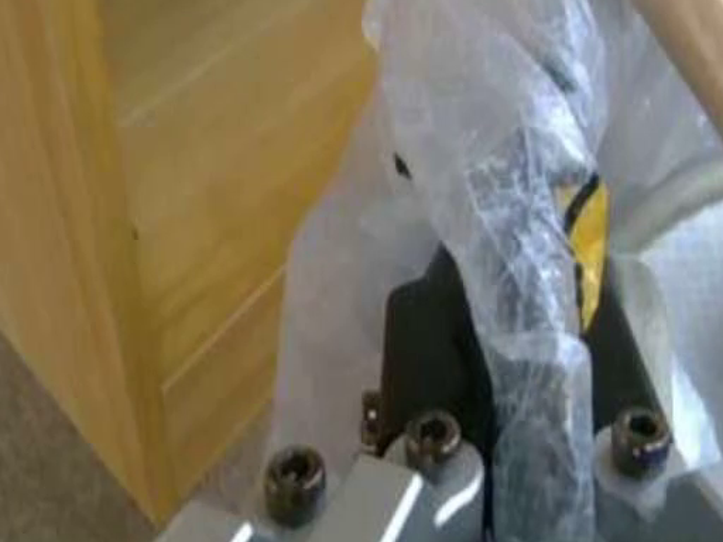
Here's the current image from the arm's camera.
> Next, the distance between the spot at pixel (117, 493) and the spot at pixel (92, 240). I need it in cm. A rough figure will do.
It comes to 18 cm.
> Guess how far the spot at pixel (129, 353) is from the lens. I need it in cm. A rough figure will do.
Close to 30 cm.
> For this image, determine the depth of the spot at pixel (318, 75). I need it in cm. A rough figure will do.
About 46 cm.
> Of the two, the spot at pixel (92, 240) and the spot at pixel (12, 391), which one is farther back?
The spot at pixel (12, 391) is deeper.
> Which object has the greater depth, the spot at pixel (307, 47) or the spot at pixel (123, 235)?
The spot at pixel (307, 47), it's more distant.
